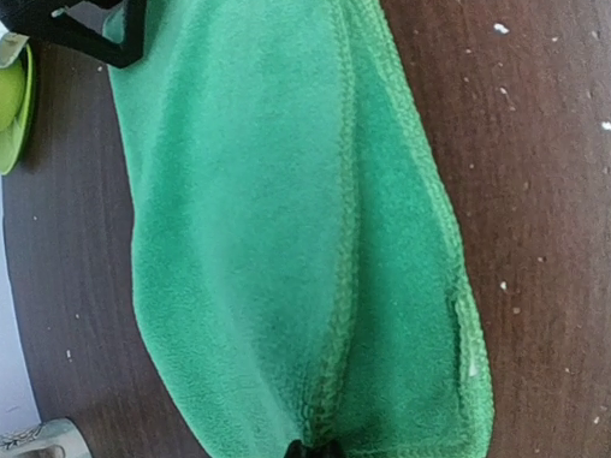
(1) How far into the scene is point [410, 11], counting from the camera? (in m) Round it. Reply in plain English.
Solution: The depth is 0.14 m.
(2) point [224, 125] further from lens than point [601, 310]
Solution: Yes
(3) In terms of depth, which comes first from the camera: point [5, 440] or point [545, 338]? Reply in plain English.
Solution: The nearer one is point [545, 338].
(4) How far is it from point [5, 440] over to point [149, 219]? (in m) Round it. Reply in plain English.
Solution: I'd say 0.31 m.
(5) In this image, which is closer: point [362, 216] or point [149, 219]? Reply in plain English.
Solution: Point [362, 216] is nearer the lens.
(6) Estimate how far point [545, 338] lies from point [224, 125] in the physical scene. (in m) Round it. Reply in plain English.
Solution: Somewhere around 0.15 m.
(7) Length of the straight line joining point [410, 11] and point [601, 310]? (in m) Round it. Reply in plain English.
Solution: I get 0.13 m.
